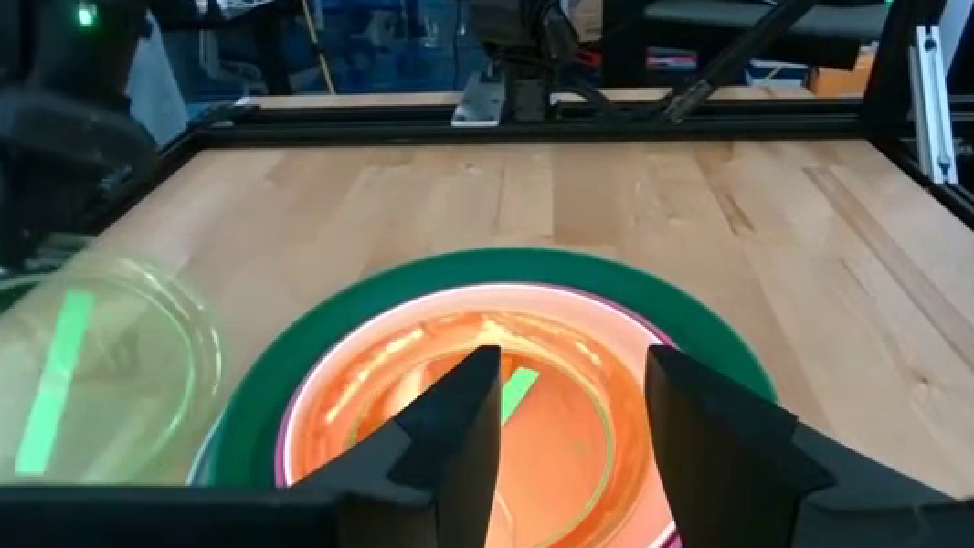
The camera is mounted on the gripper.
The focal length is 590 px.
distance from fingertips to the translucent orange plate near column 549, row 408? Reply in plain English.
Close to 17.7 cm.
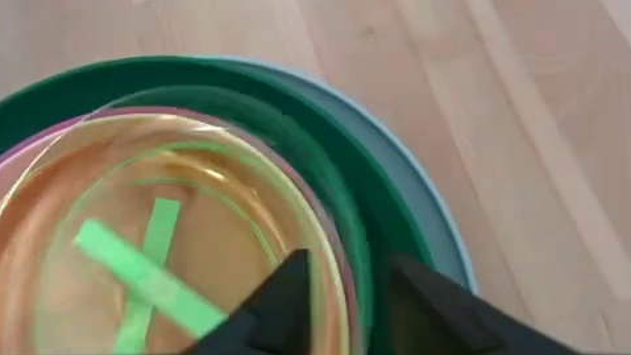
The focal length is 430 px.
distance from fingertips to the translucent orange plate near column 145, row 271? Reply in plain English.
Close to 9.9 cm.
